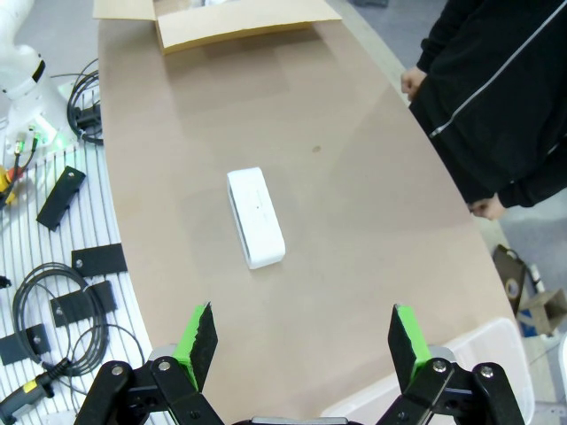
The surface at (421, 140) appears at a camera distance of 59.5cm.
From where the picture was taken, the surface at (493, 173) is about 58.9cm away.
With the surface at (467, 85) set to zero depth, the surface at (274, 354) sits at -11.3cm.
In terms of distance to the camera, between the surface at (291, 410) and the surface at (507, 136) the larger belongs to the surface at (507, 136).
